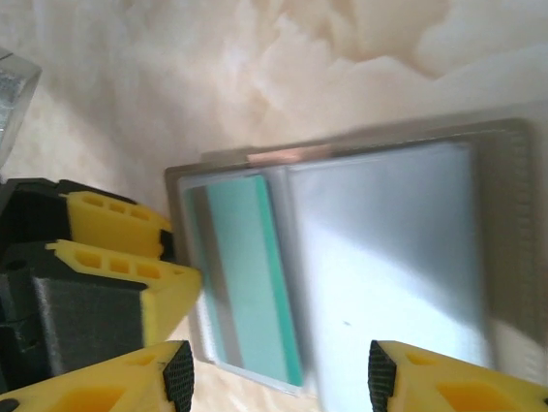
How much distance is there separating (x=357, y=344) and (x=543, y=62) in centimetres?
10.3

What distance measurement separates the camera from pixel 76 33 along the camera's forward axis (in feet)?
0.799

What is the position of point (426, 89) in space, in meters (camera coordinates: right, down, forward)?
(0.044, -0.034, 0.111)

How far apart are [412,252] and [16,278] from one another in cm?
13.0

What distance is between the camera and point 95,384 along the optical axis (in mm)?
70

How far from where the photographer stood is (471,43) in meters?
0.101

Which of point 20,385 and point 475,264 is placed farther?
point 20,385

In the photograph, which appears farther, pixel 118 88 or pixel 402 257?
pixel 118 88

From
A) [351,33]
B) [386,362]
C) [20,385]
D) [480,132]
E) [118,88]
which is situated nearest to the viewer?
[386,362]

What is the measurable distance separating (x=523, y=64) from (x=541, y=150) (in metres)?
0.022

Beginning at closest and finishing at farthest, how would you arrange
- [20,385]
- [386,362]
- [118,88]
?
[386,362] < [20,385] < [118,88]

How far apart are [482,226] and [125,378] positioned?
9.7cm

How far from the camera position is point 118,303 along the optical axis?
139mm

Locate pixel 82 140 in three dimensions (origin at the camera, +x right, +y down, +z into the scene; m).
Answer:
(-0.132, -0.045, 0.265)

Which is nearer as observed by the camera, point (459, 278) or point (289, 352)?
point (459, 278)

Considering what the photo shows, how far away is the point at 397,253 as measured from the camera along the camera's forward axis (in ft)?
0.392

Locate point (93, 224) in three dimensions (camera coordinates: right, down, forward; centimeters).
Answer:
(-8.7, 0.9, 18.4)

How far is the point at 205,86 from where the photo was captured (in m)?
0.173

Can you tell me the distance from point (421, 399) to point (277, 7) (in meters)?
0.133

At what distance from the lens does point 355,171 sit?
0.125 metres

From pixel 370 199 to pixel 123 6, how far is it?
0.173 m

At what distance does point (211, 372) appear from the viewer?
0.210 m

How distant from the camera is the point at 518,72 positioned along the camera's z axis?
0.095 meters
